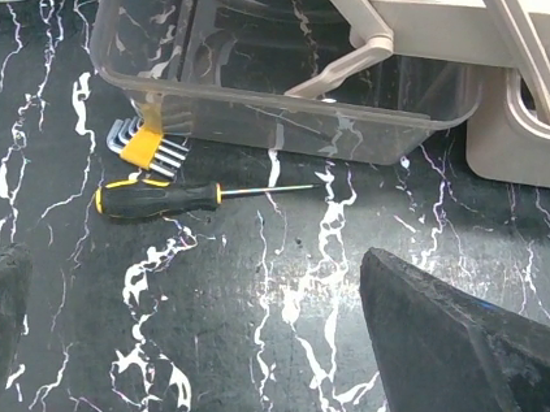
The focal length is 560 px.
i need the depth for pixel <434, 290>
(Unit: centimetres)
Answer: 11.4 cm
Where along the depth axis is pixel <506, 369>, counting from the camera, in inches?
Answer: 3.3 in
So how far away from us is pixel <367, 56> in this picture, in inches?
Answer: 10.9 in
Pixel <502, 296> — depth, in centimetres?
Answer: 38.9 cm
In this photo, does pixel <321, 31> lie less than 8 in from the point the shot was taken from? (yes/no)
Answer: no
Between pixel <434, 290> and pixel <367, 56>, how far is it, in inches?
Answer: 7.3 in
